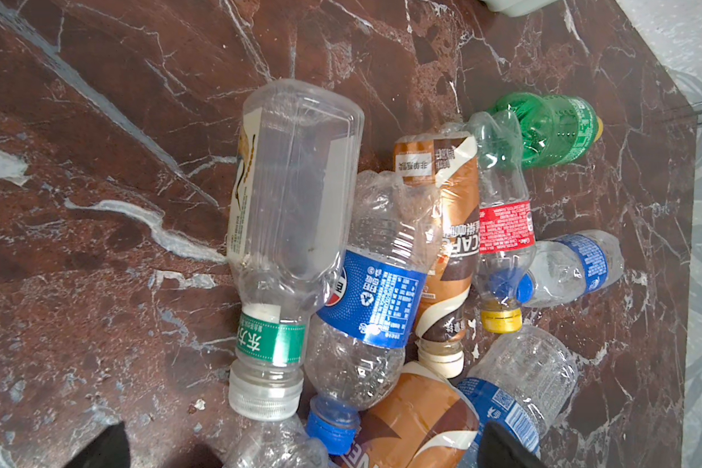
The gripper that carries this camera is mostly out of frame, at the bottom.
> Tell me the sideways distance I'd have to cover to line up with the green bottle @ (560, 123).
right: 8.7 inches
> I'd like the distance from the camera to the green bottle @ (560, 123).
12.6 inches
